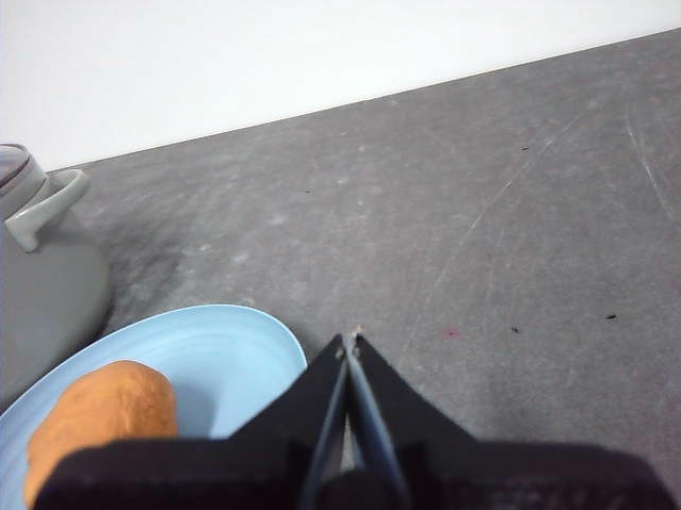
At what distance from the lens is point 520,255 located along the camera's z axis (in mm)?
332

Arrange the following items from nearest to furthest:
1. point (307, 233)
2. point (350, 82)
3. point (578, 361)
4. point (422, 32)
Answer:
point (578, 361)
point (307, 233)
point (422, 32)
point (350, 82)

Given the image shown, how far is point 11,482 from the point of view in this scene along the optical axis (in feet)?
0.898

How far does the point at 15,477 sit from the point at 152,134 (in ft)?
2.004

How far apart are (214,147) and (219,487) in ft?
2.340

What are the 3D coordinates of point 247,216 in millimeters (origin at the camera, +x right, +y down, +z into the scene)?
(-96, -40, 500)

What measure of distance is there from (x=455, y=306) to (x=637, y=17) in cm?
57.1

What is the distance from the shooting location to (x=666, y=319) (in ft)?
0.843

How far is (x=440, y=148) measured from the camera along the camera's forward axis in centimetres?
50.9

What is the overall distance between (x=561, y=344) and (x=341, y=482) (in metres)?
0.231

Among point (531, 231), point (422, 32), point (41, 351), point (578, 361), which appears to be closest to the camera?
point (578, 361)

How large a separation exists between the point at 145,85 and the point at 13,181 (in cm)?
47.7

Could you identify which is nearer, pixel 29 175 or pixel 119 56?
pixel 29 175

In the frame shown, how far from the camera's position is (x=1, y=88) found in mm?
748

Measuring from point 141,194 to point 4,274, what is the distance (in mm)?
351

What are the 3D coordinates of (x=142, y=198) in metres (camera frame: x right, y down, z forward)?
(-0.253, -0.072, 0.620)

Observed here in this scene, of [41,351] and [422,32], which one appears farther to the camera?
[422,32]

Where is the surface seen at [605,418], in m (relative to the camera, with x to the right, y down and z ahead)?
(0.123, 0.076, 0.221)

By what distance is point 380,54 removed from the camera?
0.687 m

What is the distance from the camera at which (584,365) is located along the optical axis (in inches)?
9.74

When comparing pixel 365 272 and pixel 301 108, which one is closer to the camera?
pixel 365 272

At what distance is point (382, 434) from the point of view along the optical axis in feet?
0.269

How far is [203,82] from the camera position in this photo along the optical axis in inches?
28.65
